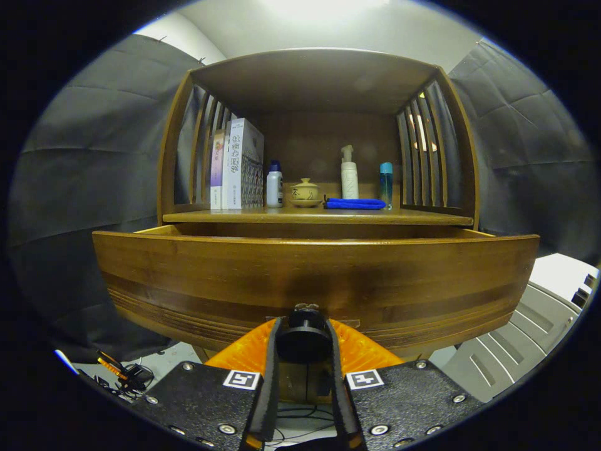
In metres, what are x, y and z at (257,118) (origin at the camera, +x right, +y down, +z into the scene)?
(-0.151, -0.432, 0.621)

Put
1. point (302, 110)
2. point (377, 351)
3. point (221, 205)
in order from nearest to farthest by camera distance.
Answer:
point (377, 351) → point (221, 205) → point (302, 110)

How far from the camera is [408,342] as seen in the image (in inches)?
5.91

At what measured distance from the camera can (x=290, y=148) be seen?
2.079 feet

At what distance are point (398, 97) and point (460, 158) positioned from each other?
31.2 cm

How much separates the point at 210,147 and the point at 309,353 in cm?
51.2

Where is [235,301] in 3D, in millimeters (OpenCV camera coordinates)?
(-54, 71, 153)

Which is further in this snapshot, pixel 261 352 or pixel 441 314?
pixel 441 314

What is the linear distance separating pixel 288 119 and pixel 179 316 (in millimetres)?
683

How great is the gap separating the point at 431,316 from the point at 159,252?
262 millimetres

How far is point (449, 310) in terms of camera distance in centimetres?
14.4

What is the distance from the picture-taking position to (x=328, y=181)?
640 mm

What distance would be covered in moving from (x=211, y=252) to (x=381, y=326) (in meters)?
0.160

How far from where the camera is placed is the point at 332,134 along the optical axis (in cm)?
61.3

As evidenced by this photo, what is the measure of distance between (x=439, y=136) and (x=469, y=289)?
379 mm

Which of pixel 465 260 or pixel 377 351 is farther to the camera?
pixel 465 260

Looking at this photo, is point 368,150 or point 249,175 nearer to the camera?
point 249,175

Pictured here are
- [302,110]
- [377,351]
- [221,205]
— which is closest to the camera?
[377,351]

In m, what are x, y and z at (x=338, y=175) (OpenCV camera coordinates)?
(0.121, -0.186, 0.634)

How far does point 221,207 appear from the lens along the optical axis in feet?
1.413

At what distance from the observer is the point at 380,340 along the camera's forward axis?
0.150 m

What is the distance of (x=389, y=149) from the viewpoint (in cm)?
60.3

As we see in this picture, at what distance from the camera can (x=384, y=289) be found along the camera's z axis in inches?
5.67
